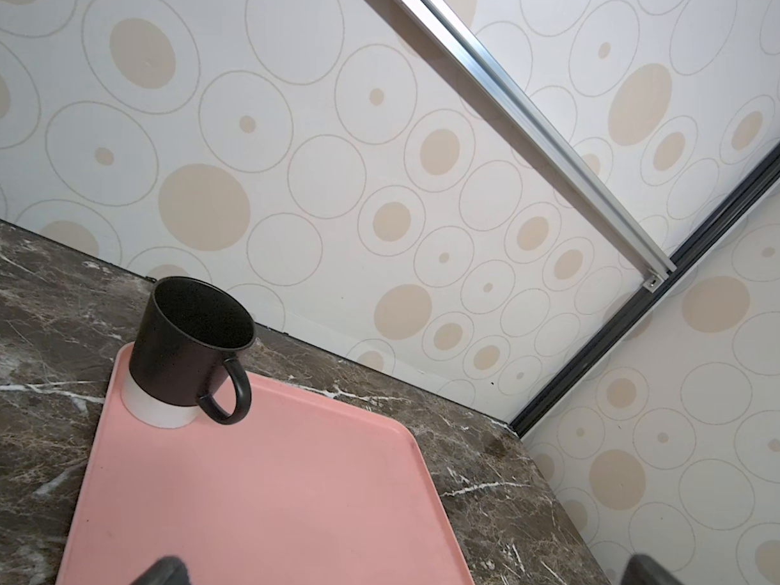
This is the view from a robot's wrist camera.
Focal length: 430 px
### If this image were rotated 180 degrees, which side of the black mug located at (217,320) would the gripper be on, left or right?
left

### Gripper yanks the black mug sideways, camera view: which way does it go, right or left?
right

